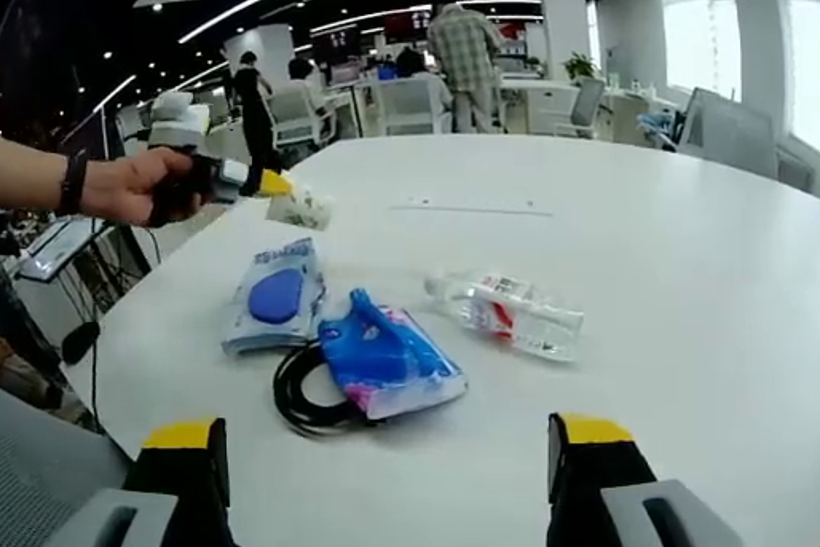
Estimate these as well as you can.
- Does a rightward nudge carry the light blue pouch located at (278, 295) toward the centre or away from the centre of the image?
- toward the centre
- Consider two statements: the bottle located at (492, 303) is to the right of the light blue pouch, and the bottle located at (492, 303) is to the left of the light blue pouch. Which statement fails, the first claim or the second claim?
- the second claim
